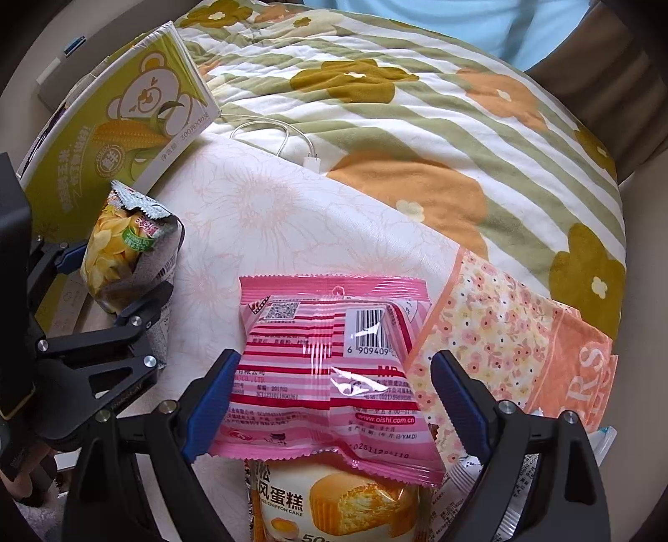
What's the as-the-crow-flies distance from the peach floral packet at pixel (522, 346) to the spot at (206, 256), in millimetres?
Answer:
244
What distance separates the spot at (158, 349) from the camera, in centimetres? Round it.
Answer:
15
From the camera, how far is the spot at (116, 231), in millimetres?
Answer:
106
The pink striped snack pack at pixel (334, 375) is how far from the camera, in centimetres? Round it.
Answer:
9
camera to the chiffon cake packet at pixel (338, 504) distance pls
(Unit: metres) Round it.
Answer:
0.09
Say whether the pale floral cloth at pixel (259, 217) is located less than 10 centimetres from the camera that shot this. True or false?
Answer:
false
